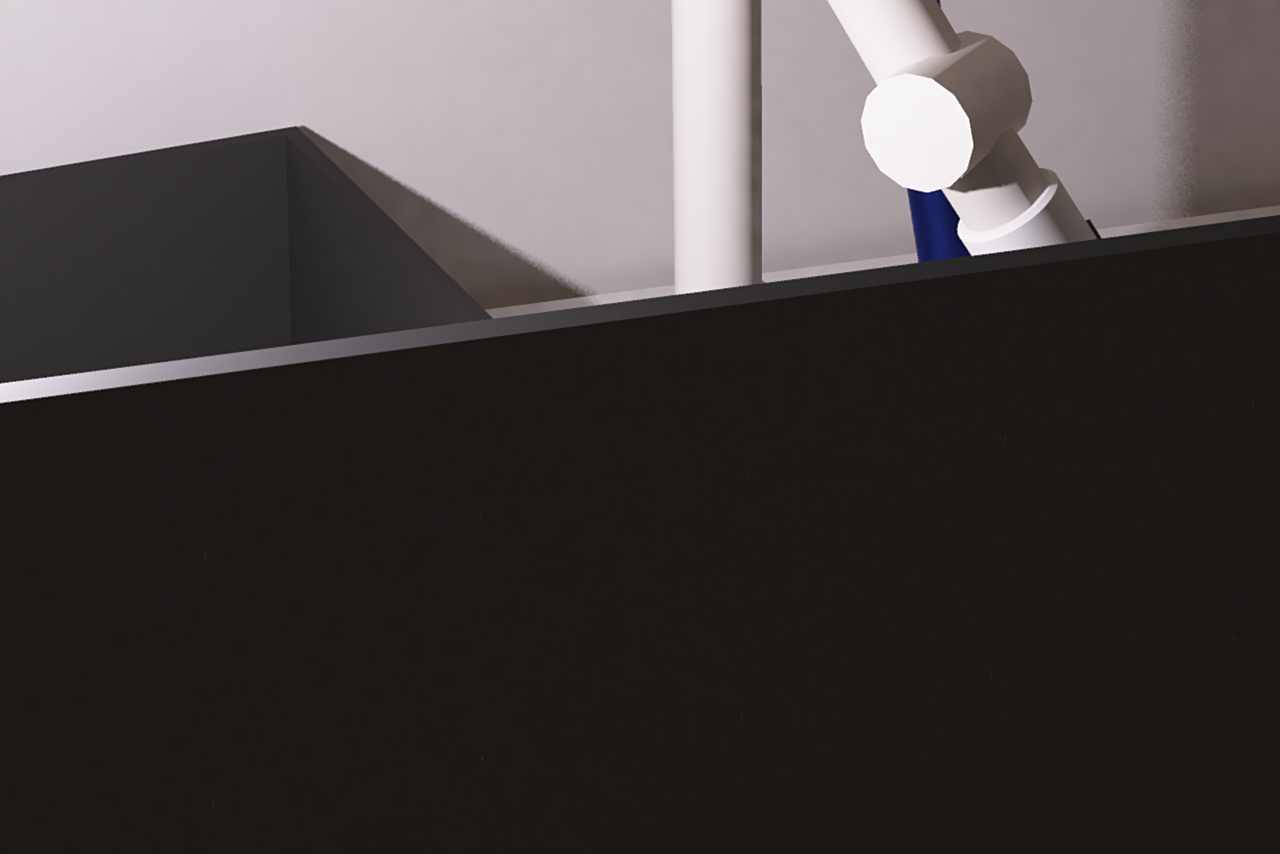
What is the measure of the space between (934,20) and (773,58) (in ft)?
2.471

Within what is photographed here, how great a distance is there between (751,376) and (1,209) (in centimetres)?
103.8

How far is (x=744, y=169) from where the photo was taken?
2854mm

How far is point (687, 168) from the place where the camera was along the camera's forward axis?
9.371 feet

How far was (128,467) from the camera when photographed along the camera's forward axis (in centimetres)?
219.6

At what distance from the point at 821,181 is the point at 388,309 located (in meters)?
0.473

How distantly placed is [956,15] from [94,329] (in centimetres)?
70.4

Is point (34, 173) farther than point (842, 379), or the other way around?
point (34, 173)

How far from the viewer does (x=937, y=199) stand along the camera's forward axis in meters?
3.004

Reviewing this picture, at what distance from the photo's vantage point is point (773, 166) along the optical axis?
135.84 inches

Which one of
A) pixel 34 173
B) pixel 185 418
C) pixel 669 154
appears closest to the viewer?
pixel 185 418

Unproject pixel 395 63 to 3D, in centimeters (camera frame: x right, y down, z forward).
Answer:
(-17.9, -26.6, 330.9)

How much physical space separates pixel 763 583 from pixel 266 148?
39.79 inches

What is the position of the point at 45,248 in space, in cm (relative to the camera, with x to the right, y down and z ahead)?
(-42.2, -12.7, 321.4)

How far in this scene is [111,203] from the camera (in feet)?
10.569

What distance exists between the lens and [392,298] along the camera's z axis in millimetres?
3121

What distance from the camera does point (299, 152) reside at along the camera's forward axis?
3.240m

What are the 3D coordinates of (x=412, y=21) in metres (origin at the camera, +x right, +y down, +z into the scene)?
(-0.166, -0.296, 3.299)

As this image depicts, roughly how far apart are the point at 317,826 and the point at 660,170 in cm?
118.2

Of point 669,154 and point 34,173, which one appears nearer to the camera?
point 34,173

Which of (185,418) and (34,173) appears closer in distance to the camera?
(185,418)

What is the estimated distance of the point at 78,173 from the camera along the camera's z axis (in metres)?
3.200

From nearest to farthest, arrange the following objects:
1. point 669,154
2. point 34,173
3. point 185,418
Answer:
1. point 185,418
2. point 34,173
3. point 669,154
